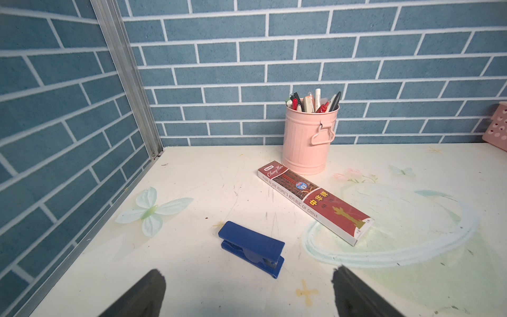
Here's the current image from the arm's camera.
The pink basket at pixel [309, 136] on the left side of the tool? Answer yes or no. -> No.
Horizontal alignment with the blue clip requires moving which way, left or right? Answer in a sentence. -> That's right.
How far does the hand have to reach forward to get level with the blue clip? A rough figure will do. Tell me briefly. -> Still 80 millimetres.
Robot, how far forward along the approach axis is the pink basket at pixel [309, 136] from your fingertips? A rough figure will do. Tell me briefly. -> About 240 millimetres.
